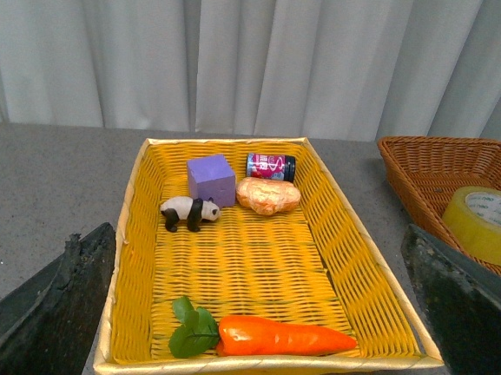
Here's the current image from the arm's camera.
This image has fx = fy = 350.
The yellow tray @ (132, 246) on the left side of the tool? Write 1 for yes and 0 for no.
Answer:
1
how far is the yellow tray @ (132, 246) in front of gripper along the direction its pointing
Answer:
22 cm.
